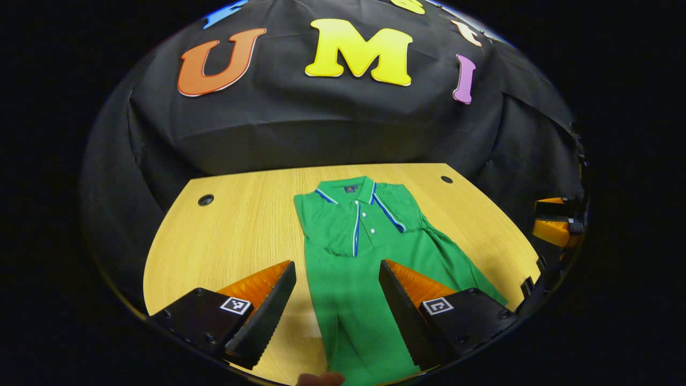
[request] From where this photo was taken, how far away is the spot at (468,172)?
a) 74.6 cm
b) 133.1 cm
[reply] a) 74.6 cm
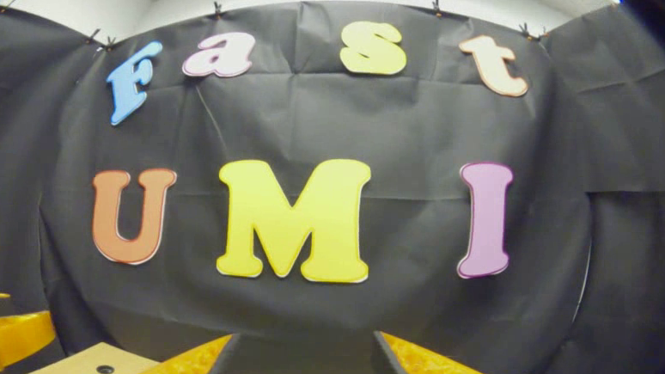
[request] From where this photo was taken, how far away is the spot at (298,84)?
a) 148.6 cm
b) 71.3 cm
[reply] b) 71.3 cm
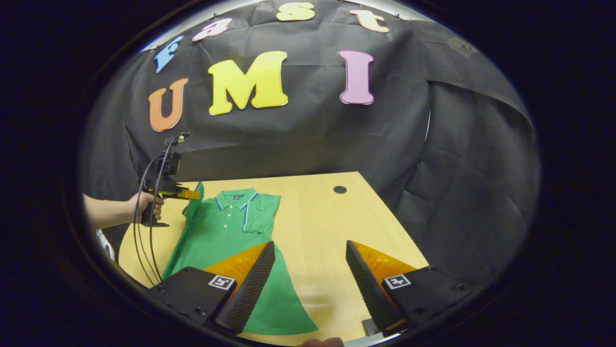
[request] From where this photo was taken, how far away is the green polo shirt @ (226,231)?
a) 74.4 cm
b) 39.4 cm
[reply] b) 39.4 cm
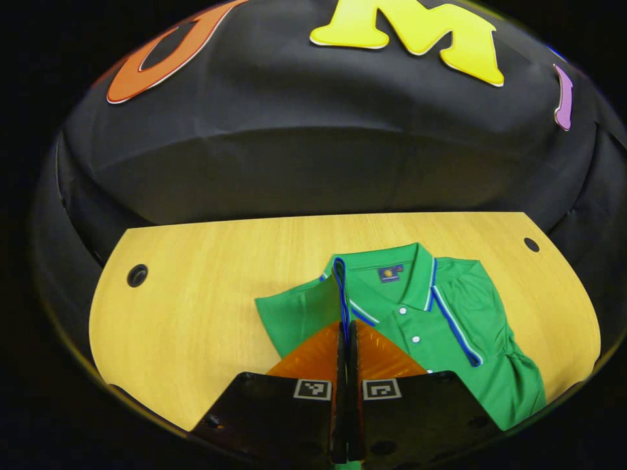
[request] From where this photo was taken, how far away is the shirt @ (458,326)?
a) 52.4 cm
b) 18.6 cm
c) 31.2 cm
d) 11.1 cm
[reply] b) 18.6 cm
